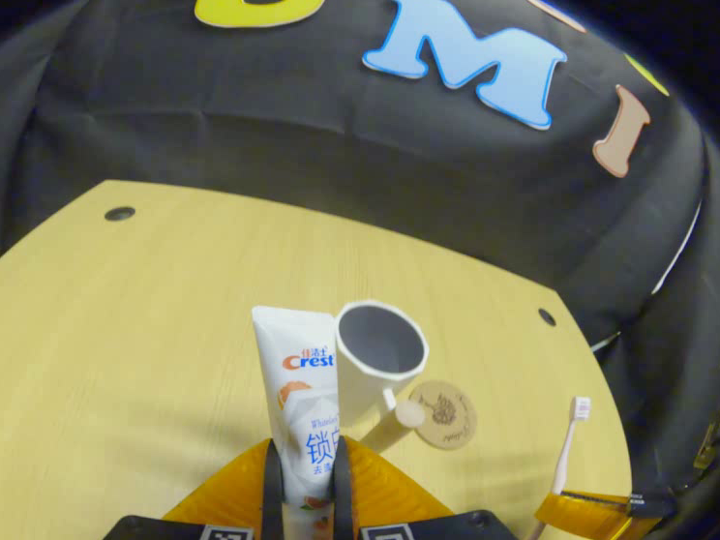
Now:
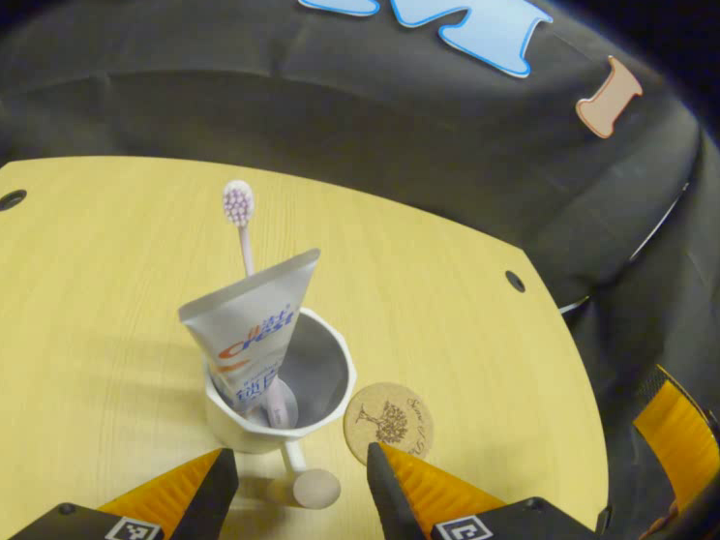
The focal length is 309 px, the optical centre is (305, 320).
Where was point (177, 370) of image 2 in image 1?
hidden
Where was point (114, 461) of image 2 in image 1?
[221, 425]
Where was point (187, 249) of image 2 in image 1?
[283, 275]
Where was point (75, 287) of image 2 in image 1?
[191, 293]
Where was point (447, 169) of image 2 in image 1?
[488, 219]
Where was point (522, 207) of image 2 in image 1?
[553, 250]
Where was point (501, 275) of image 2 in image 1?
[535, 312]
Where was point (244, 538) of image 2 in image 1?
hidden
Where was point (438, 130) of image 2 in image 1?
[480, 184]
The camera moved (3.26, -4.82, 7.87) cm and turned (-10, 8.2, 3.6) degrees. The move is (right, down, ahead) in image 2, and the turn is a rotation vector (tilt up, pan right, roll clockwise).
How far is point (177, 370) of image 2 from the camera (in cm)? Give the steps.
In image 1: hidden, so can't triangulate
Depth ≈ 22.6 cm
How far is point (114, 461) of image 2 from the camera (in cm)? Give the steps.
In image 1: (221, 425)
Lens distortion: too large to triangulate
Depth ≈ 16.6 cm
